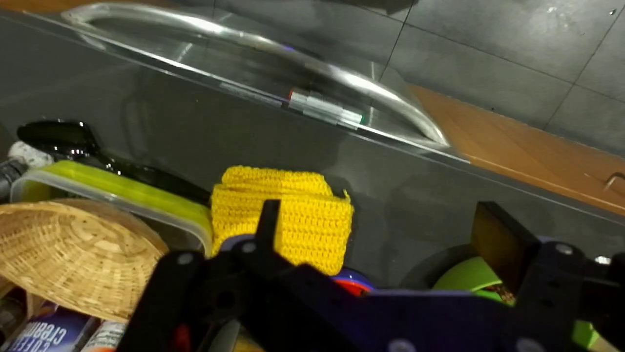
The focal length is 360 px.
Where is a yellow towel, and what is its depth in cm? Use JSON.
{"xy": [310, 222], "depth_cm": 42.8}
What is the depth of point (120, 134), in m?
0.446
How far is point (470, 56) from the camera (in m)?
1.158
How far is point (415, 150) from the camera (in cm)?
44.0
